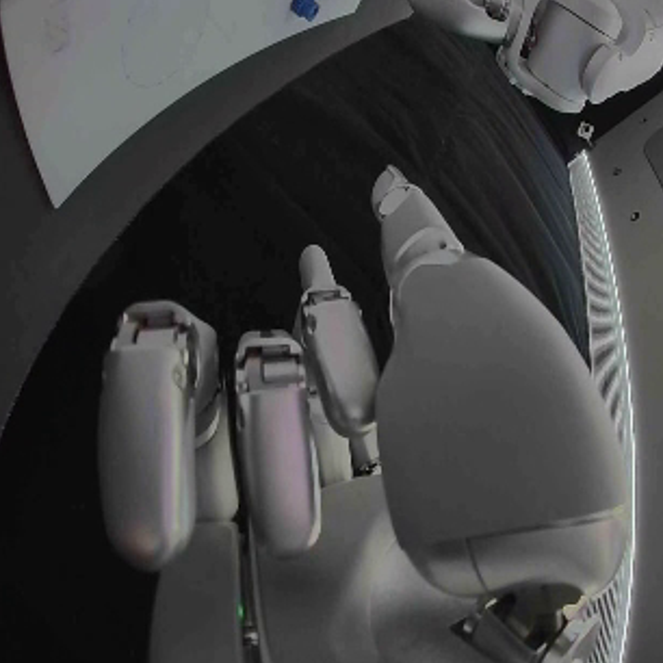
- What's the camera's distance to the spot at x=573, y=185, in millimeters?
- 1952 millimeters
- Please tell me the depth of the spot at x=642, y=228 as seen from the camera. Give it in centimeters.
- 111.7 centimeters
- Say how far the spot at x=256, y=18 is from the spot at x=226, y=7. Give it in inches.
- 1.6 inches
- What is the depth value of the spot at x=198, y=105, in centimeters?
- 22.0 centimeters
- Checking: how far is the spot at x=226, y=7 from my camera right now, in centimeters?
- 15.1 centimeters
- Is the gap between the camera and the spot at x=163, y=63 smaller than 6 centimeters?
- no
